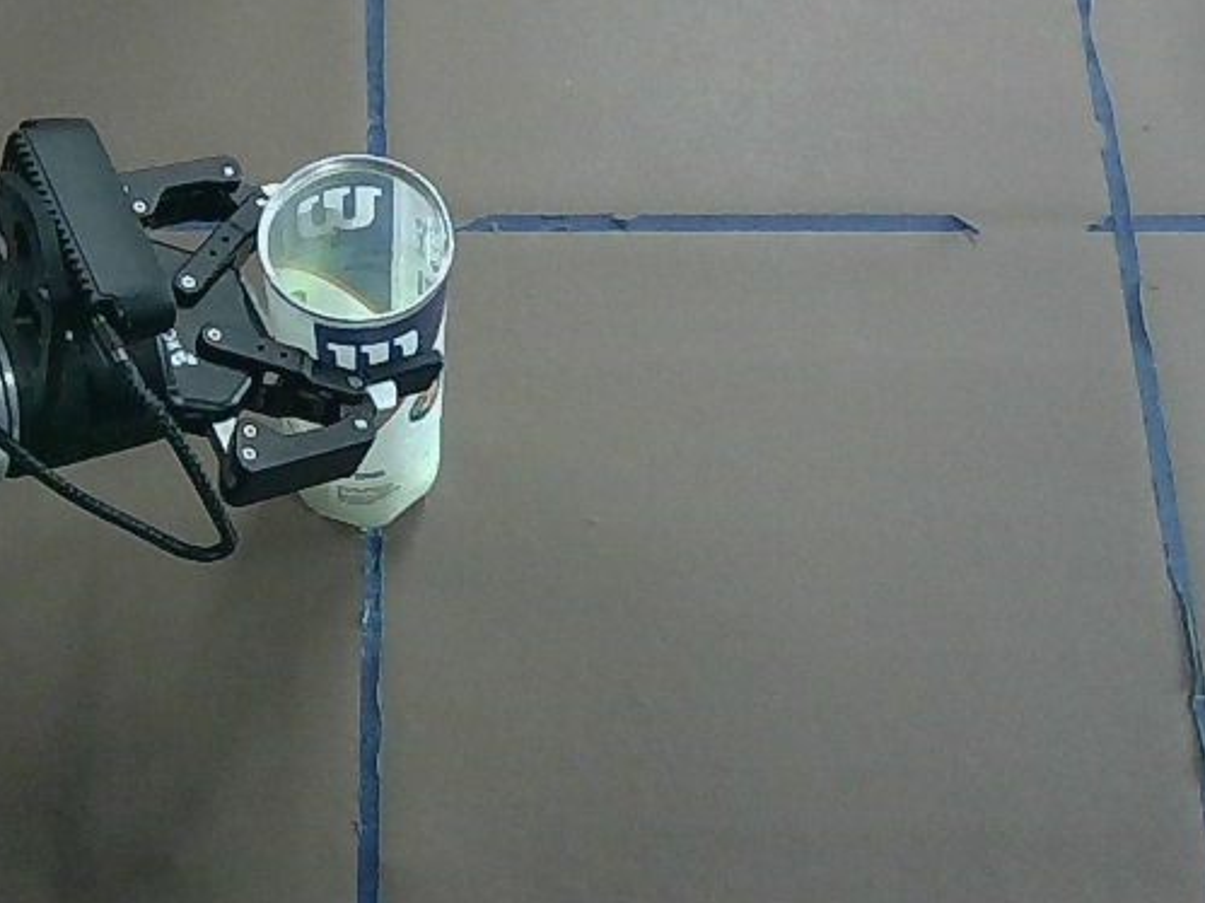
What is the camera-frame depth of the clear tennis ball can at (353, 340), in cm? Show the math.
Edges: (266, 340), (440, 340)
Actual size ≈ 7.0 cm
Size in the image = 440 − 266 = 174 px
Focal length ≈ 1690 px
Distance = focal length × actual size ÷ size in the image = 1690 × 7.0 ÷ 174 = 68.0 cm
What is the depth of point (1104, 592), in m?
0.83
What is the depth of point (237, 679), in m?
0.81
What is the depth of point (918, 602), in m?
0.83
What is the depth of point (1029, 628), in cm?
82.3
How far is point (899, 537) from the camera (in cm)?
83.9
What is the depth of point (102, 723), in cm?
80.3
